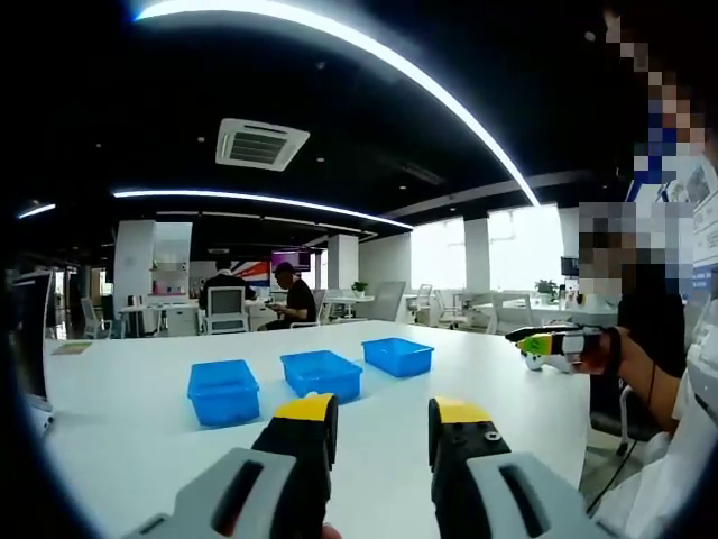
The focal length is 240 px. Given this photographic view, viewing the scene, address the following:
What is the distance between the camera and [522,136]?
6.615ft

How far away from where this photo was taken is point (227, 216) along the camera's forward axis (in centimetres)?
392.8

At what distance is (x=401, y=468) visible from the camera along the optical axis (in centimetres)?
21.8

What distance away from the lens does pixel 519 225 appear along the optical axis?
3.680 m

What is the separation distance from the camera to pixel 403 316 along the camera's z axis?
4.491m

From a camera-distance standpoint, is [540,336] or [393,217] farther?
[393,217]

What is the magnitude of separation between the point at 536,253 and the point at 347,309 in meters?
3.609

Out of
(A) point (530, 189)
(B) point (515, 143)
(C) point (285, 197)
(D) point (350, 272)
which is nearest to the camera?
(B) point (515, 143)

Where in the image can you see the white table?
(135, 448)

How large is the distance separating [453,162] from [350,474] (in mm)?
3440

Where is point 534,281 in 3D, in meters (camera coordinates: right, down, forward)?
(2.787, -0.115, 3.503)

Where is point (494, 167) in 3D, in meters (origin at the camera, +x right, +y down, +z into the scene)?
(1.740, -1.765, 2.859)

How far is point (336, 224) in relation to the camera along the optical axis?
4953 millimetres

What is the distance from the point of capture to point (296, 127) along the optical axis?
1816 mm

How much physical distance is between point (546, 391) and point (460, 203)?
162.32 inches

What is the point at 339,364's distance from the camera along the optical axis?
506 mm

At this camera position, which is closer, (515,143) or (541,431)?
(541,431)

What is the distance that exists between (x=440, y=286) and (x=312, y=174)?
317.9cm
